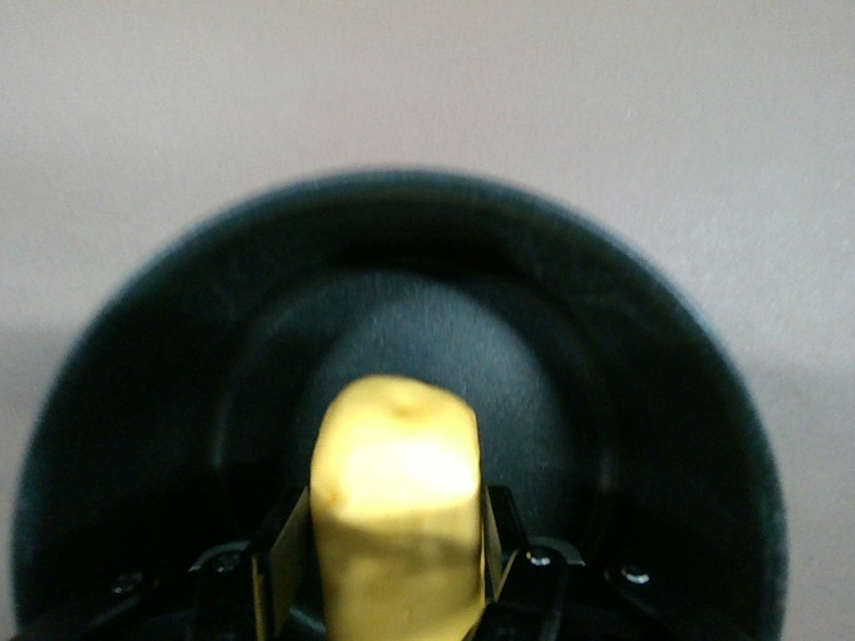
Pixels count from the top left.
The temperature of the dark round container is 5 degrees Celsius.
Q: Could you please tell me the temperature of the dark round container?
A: 5 degrees Celsius
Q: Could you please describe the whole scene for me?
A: A robotic gripper is holding a yellow, potato-like object over a round, dark container. The container rests on a plain, light greyish-beige surface. Bright light falls on the upper part of the yellow object, while much of the container's interior is in shadow.
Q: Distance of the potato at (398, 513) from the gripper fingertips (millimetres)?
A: 23mm
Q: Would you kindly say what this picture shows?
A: The picture shows a gripper holding a yellow, potato-like object above a round, dark container on a light surface.
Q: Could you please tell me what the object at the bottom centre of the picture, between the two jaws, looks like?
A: A yellow potato
